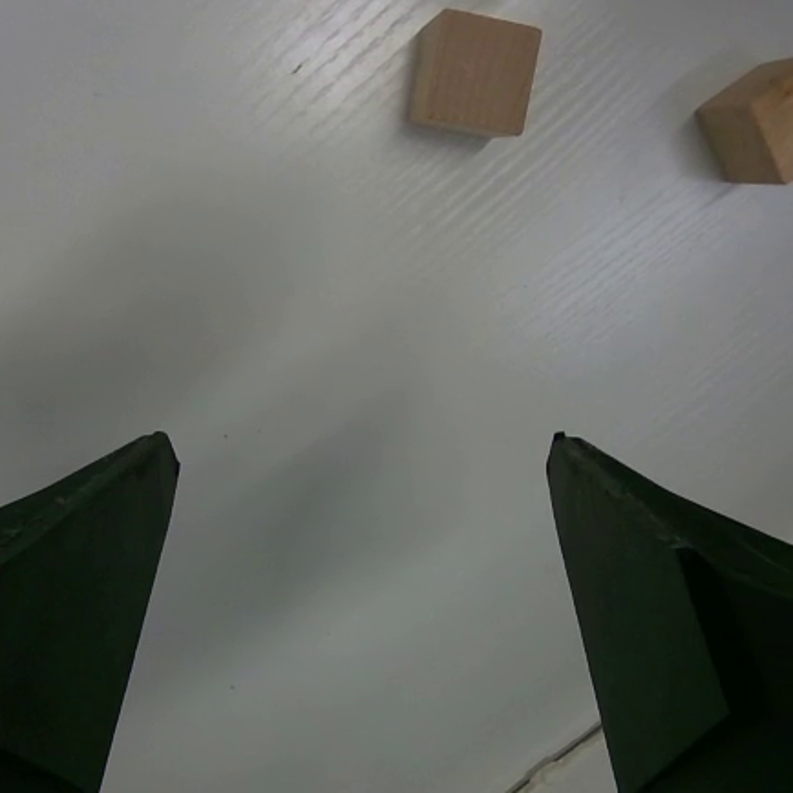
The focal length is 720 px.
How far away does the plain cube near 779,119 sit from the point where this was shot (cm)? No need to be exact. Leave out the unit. 22
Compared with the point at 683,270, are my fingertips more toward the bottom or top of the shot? bottom
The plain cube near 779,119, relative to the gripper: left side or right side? right
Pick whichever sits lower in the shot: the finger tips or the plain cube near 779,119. the finger tips
